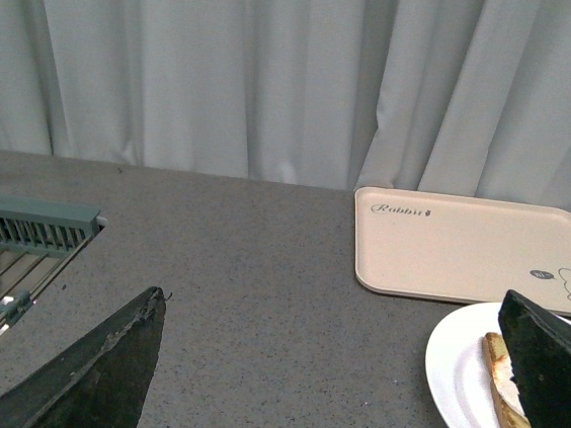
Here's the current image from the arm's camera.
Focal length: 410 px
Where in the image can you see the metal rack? [13, 257]
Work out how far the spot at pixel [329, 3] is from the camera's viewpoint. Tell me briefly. Looks like 568 mm.
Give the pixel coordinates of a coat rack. I don't see any coat rack in this image.
